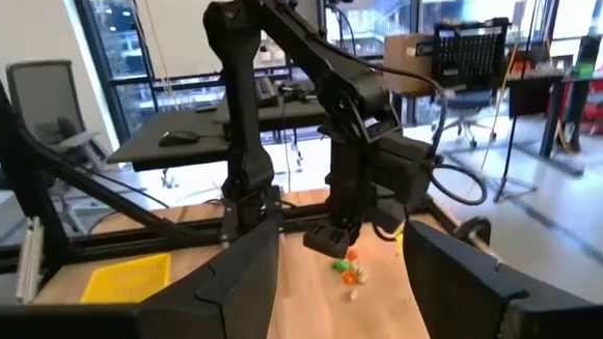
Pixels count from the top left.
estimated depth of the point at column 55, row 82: 2.17 metres.
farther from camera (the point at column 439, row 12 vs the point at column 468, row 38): The point at column 439, row 12.
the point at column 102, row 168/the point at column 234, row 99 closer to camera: The point at column 234, row 99.
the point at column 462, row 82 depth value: 2.12 metres.
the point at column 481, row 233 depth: 0.59 metres.
